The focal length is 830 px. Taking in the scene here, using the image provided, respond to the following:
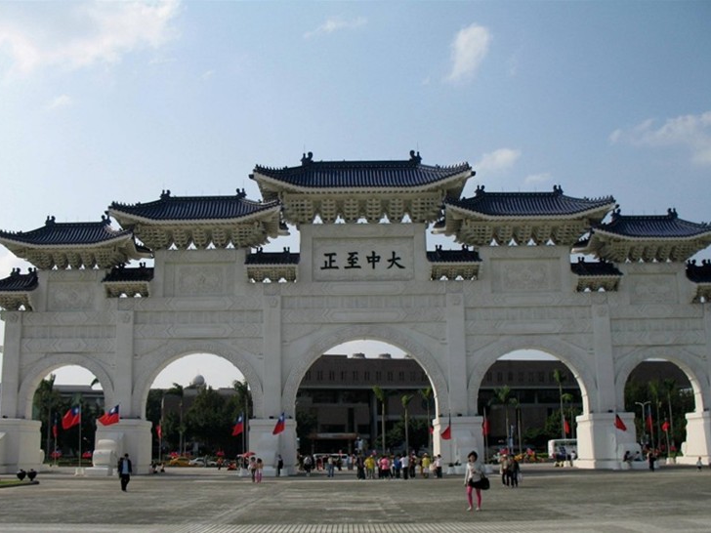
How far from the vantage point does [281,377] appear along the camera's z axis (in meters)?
28.9

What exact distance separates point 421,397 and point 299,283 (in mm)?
43043

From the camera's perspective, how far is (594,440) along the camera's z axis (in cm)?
2912

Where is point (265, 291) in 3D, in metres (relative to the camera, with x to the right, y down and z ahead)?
(-3.19, 0.88, 29.38)

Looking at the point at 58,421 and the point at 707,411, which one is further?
the point at 58,421

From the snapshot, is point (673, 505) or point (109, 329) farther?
point (109, 329)

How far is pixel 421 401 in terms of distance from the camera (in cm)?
7180

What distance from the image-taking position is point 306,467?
2953 cm

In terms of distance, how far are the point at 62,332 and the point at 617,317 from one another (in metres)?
19.9

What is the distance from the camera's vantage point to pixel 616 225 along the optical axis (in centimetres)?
3051

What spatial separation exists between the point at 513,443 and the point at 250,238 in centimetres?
4486

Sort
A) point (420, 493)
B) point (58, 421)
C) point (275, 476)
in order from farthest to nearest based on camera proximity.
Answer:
point (58, 421) > point (275, 476) > point (420, 493)

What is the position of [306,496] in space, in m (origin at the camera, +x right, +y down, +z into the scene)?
(-1.14, 5.31, 19.23)

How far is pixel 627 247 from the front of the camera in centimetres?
3026

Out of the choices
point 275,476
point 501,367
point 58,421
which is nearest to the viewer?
point 275,476

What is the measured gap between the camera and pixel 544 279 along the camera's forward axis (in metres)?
30.0

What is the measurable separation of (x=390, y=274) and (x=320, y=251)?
8.59ft

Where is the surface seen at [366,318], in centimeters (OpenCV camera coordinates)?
(39, 182, 2910)

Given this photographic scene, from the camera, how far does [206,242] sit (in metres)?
30.2

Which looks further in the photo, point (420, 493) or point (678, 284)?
point (678, 284)

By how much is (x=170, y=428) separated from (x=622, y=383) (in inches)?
1600

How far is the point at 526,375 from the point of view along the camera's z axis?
7076 cm

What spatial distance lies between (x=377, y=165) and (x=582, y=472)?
507 inches
